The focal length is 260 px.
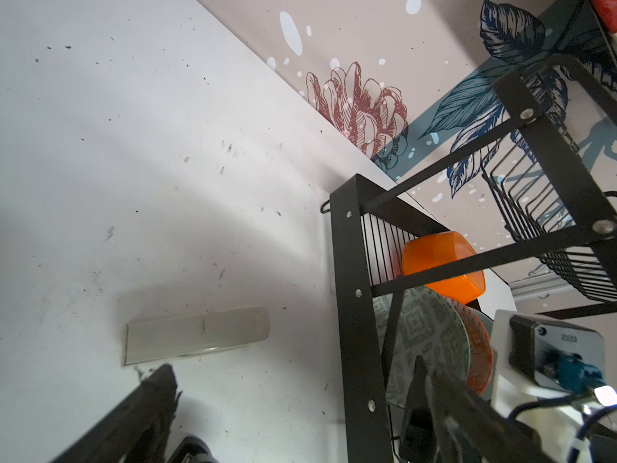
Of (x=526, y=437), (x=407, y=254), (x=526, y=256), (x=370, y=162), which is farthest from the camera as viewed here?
(x=370, y=162)

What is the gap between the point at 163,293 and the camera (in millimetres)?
216

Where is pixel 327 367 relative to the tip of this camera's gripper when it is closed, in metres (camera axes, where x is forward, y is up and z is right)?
(0.197, -0.092, 0.025)

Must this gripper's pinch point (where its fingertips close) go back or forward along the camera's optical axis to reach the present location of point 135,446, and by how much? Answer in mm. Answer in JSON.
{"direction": "back", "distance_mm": 19}

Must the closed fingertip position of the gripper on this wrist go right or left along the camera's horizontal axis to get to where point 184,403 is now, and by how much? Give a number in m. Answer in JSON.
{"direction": "left", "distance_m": 0.092}

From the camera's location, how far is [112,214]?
8.40 inches

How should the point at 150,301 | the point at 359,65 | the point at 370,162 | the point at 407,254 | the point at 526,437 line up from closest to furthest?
1. the point at 526,437
2. the point at 150,301
3. the point at 407,254
4. the point at 359,65
5. the point at 370,162

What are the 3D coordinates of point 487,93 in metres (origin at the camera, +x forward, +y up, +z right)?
(0.481, 0.235, 0.326)

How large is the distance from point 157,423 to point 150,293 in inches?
6.04

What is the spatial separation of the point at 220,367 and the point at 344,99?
19.08 inches

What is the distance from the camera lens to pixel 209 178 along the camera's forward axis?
0.29 m

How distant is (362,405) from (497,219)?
64.8cm

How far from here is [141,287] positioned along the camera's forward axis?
20.8cm

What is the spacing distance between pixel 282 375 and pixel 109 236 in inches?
7.62

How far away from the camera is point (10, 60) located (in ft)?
0.68

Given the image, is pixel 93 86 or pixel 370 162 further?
pixel 370 162

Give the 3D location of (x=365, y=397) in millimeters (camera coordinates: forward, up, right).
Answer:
(243, -141, 52)

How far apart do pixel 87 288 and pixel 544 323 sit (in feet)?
0.98

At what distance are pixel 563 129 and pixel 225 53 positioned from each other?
2.051ft

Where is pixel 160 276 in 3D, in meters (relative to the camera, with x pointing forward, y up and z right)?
(0.220, -0.036, -0.127)

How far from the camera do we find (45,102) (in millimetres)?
213

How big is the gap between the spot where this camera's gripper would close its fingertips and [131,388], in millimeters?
159

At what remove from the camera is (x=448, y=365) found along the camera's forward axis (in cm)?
28.1

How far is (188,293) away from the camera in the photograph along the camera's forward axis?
22.9 cm

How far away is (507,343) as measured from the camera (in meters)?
0.16

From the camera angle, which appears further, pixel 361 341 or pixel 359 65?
pixel 359 65

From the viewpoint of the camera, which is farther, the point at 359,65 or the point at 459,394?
the point at 359,65
